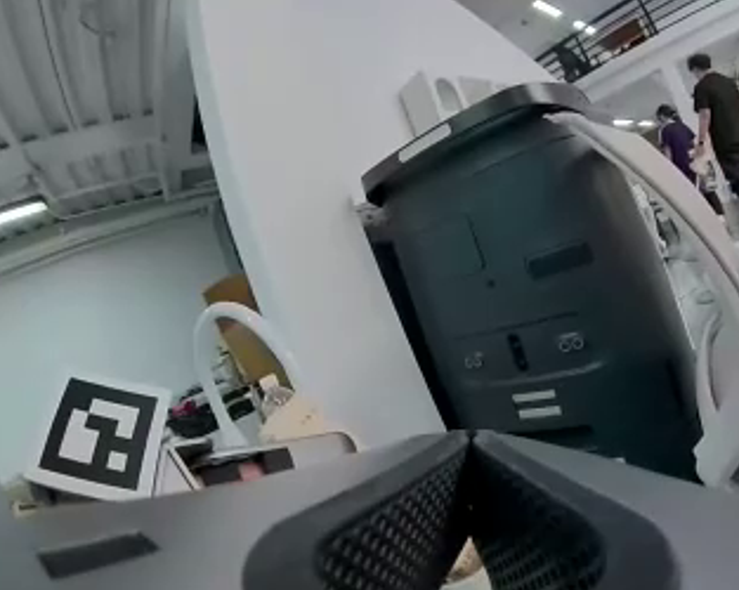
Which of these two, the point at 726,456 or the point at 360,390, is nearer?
the point at 726,456

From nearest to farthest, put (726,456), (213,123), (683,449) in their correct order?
(726,456) < (683,449) < (213,123)

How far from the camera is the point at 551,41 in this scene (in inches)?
171.40

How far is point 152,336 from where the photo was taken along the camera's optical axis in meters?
3.68

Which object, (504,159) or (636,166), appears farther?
(504,159)

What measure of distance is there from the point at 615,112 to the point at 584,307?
5587mm

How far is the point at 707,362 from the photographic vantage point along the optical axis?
1.345 feet

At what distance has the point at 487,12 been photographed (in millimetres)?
4566

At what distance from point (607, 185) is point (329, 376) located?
0.65 meters

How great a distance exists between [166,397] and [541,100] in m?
0.62

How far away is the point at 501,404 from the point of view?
72.1 cm

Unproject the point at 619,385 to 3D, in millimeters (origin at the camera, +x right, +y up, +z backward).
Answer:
(451, -182, -544)

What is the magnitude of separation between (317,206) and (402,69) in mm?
1818

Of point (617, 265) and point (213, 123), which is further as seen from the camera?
point (213, 123)

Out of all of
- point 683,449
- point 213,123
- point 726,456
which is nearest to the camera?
point 726,456

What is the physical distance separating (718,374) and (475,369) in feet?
1.57

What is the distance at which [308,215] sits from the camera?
2.496ft

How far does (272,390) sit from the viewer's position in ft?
2.07

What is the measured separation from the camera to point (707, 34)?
2421mm

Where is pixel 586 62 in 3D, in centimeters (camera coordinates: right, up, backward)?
(308.3, 356.3, -402.7)

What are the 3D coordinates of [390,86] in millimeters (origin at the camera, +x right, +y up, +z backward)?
(76, 1276, -2005)

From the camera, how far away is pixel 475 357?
0.74 metres

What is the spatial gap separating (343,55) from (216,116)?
153.7 cm
